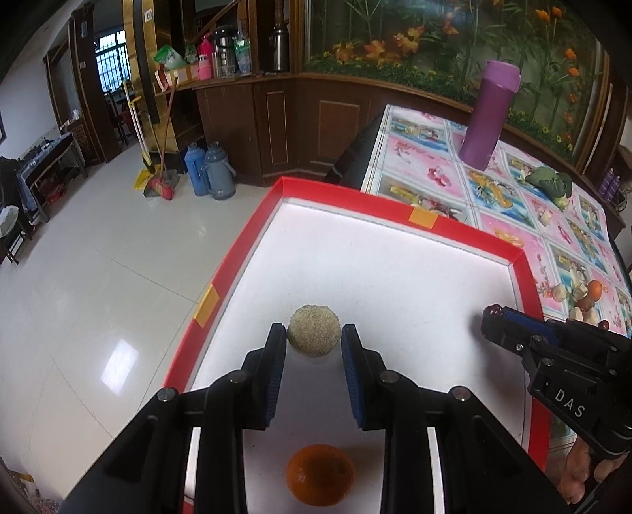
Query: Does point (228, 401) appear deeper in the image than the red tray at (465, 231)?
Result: no
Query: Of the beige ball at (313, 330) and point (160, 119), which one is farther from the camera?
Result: point (160, 119)
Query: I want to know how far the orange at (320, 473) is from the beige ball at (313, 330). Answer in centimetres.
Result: roughly 7.2 cm
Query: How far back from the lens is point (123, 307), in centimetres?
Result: roughly 98.9 cm
